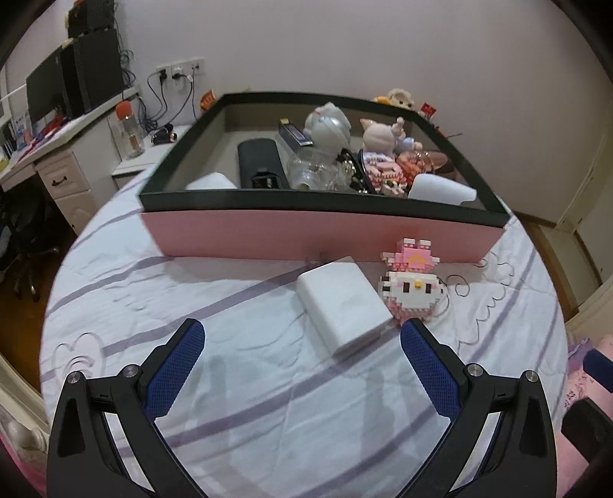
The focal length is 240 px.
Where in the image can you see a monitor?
(50,92)

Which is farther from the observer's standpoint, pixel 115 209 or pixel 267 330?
pixel 115 209

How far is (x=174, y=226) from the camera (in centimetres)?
14.0

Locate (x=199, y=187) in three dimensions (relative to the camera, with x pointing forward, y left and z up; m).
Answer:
(0.180, 0.084, 0.054)

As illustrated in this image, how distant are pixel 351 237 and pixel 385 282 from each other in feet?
0.12

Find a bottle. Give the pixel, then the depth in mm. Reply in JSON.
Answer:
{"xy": [128, 130], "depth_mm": 689}

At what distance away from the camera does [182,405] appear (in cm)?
10.0

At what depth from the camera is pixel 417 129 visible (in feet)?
0.92

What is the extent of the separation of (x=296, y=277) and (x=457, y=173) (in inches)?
8.09

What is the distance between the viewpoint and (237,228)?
0.469ft

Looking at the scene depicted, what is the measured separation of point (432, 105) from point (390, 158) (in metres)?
1.09

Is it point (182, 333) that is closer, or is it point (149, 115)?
point (182, 333)

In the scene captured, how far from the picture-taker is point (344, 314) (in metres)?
0.13

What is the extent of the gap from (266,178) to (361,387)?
175mm

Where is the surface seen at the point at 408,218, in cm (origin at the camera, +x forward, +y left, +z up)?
(13.7, -6.8, 2.1)

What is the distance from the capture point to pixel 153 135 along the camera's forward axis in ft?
2.70

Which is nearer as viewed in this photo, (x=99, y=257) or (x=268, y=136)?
(x=99, y=257)

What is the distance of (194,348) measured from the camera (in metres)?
0.10

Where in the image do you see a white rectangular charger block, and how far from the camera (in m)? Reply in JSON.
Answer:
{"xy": [343, 301], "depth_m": 0.131}

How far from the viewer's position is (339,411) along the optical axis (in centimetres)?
10.7
